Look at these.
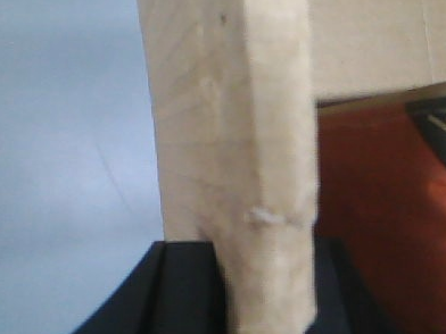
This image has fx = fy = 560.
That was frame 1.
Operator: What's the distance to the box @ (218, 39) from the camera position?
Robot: 9.9 centimeters
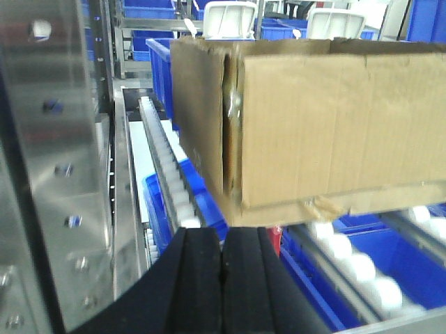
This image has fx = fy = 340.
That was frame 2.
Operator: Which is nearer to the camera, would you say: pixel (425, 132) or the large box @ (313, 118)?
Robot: The large box @ (313, 118)
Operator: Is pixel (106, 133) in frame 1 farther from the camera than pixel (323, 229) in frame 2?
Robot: Yes
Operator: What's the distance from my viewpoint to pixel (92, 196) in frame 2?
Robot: 26.6 centimeters
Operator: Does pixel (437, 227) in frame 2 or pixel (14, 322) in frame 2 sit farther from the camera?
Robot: Pixel (437, 227) in frame 2
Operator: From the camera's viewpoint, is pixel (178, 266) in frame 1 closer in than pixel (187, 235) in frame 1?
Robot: Yes
